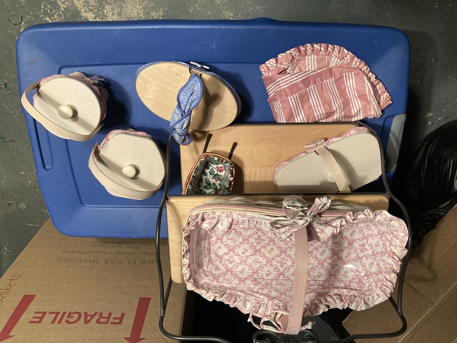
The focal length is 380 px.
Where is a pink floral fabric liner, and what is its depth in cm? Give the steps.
Position in the image: (269, 261)
Opposite edges: (183, 261), (405, 254)
Apparent span = √((405 - 183)² + (261 - 254)²) = 222 px
True span ≈ 42.9 cm
Distance = focal length · true span / apparent span = 380 · 42.9 / 222 = 73.4 cm
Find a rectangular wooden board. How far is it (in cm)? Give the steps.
Position in the image: (190, 202)
Opposite edges: (168, 229), (385, 194)
Apparent span = √((385 - 168)² + (229 - 194)²) = 220 px
True span ≈ 41.0 cm
Distance = focal length · true span / apparent span = 380 · 41.0 / 220 = 70.8 cm
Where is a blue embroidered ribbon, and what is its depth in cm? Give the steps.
Position in the image: (185, 108)
Opposite edges: (177, 142), (194, 74)
Apparent span = √((194 - 177)² + (142 - 74)²) = 70 px
True span ≈ 12.7 cm
Distance = focal length · true span / apparent span = 380 · 12.7 / 70 = 68.9 cm
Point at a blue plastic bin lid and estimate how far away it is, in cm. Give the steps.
Position in the image: (129, 111)
Opposite edges: (30, 138), (400, 31)
Apparent span = √((400 - 30)² + (138 - 31)²) = 385 px
True span ≈ 82.2 cm
Distance = focal length · true span / apparent span = 380 · 82.2 / 385 = 81.1 cm
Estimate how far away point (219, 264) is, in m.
0.76
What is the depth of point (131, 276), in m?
0.89
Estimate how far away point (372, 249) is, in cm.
71.6
